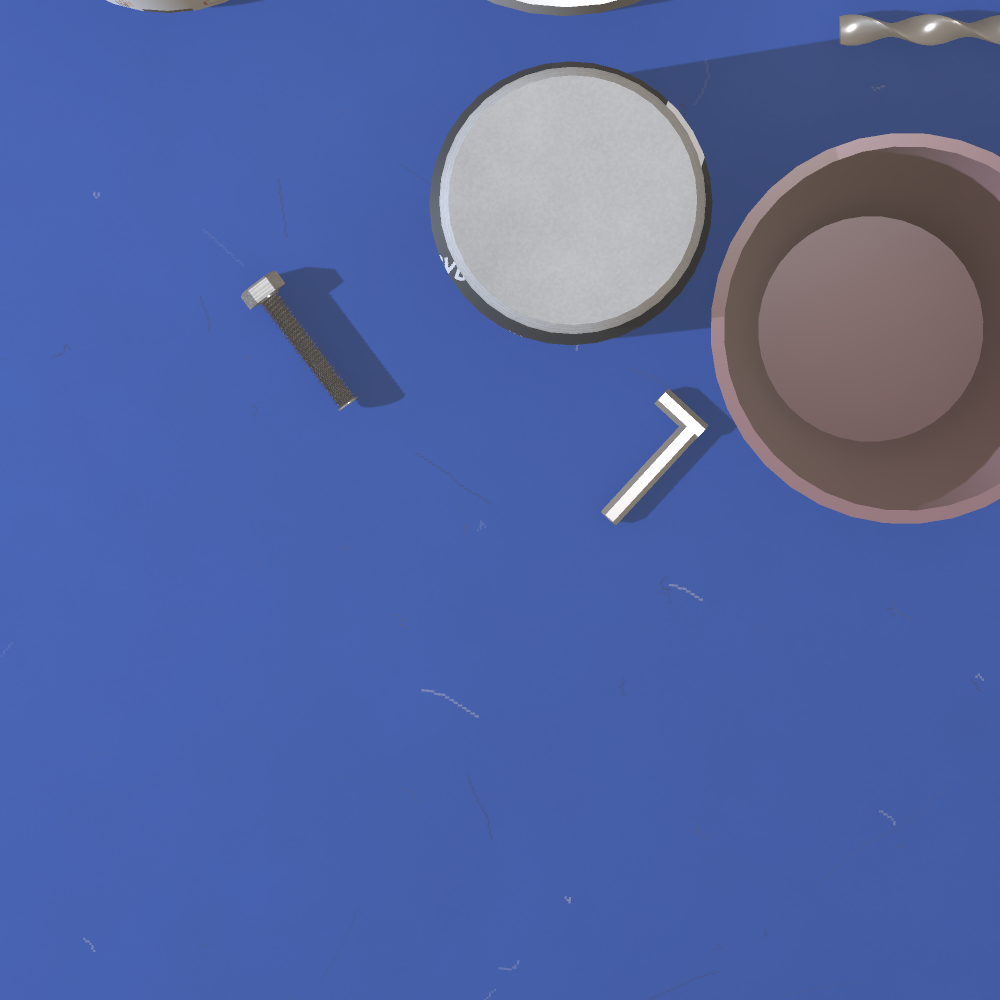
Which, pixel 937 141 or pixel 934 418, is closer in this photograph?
pixel 937 141

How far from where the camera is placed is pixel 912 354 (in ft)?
2.857

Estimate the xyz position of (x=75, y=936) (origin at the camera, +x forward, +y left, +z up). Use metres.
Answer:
(0.882, 0.105, -0.108)

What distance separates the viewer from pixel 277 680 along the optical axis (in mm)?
879

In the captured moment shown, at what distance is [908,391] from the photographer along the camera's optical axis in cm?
87.1

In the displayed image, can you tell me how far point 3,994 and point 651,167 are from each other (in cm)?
27.1

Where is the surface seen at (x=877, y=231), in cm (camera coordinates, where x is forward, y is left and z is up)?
(86.9, -9.2, 6.6)

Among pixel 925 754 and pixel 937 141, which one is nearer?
pixel 937 141

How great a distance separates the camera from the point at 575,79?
2.548 ft

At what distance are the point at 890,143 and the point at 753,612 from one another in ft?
0.456

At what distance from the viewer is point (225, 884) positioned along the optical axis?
88.1cm

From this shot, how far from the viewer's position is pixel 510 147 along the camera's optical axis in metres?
0.777

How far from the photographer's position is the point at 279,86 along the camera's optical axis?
0.872 meters

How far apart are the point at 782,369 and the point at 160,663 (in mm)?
170

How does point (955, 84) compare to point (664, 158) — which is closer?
point (664, 158)

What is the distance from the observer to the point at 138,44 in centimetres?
87.1
